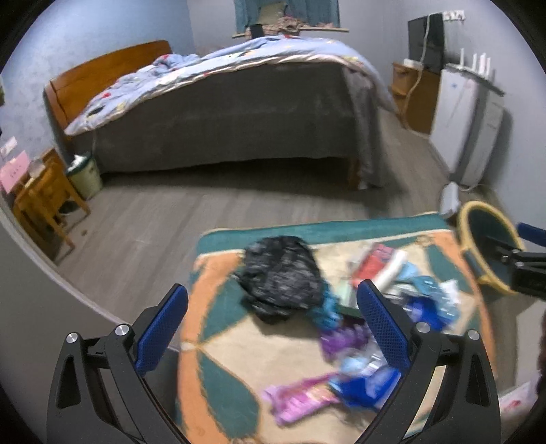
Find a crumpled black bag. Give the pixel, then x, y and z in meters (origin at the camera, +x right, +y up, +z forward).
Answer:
(282, 277), at (0.012, -0.071, 0.285)

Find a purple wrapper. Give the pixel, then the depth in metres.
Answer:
(345, 340), 0.224 metres

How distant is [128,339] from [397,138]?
1501mm

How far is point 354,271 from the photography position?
0.921ft

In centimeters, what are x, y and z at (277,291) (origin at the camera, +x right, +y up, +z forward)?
(0.5, -8.6, 26.9)

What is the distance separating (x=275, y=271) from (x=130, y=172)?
1339 mm

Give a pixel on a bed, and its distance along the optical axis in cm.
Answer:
[222, 113], 69.4 cm

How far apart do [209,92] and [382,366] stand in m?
0.892

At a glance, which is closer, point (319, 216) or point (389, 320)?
point (389, 320)

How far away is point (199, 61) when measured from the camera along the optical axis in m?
1.195

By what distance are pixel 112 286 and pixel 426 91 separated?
206.7 centimetres

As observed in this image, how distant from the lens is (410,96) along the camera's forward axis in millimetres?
1030

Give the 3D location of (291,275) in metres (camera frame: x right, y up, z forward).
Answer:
(0.025, -0.069, 0.284)

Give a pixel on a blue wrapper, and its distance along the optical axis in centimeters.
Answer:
(365, 388), 14.9 centimeters

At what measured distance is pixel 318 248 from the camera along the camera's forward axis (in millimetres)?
347

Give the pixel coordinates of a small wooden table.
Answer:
[38, 195]

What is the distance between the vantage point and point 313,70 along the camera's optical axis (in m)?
0.529

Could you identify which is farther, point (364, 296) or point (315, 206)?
point (315, 206)

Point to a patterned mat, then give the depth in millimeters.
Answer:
(225, 359), 242 millimeters

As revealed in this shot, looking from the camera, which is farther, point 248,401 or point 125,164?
point 125,164

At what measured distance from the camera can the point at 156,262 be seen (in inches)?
25.61

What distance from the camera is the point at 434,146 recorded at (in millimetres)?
929

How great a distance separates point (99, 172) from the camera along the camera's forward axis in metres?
1.061
